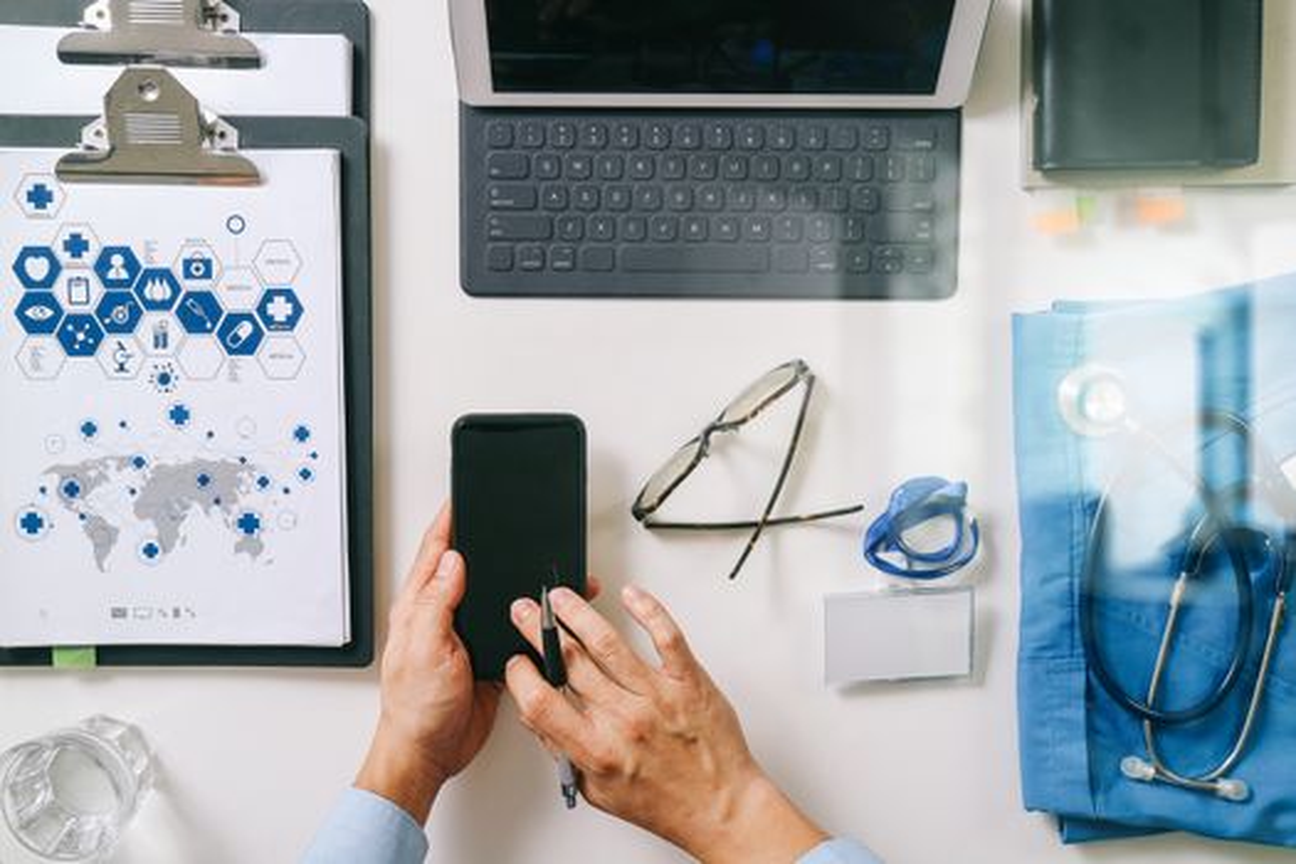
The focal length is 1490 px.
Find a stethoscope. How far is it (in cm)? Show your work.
Location: (1210, 534)
Edge pixels: (1112, 371), (1220, 796)
Size in the image = sqrt((1220 - 1112)**2 + (796 - 371)**2) = 439 px
Real size ~ 25.8 cm
Depth = focal length * real size / size in the image = 1490 * 25.8 / 439 = 87.6 cm
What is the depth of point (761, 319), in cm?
90.1
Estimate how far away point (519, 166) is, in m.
0.887
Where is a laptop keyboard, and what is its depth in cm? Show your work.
Location: (709, 201)
Edge pixels: (462, 201), (956, 206)
Size in the image = sqrt((956 - 462)**2 + (206 - 201)**2) = 494 px
Real size ~ 29.6 cm
Depth = focal length * real size / size in the image = 1490 * 29.6 / 494 = 89.3 cm
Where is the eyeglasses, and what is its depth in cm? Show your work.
Location: (702, 450)
Edge pixels: (667, 529), (813, 373)
Size in the image = sqrt((813 - 667)**2 + (529 - 373)**2) = 214 px
Real size ~ 12.9 cm
Depth = focal length * real size / size in the image = 1490 * 12.9 / 214 = 89.8 cm
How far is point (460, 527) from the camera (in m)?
0.863
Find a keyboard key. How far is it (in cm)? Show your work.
Location: (694, 260)
Edge pixels: (623, 260), (768, 260)
Size in the image = 768 - 623 = 145 px
Real size ~ 8.8 cm
Depth = focal length * real size / size in the image = 1490 * 8.8 / 145 = 90.4 cm
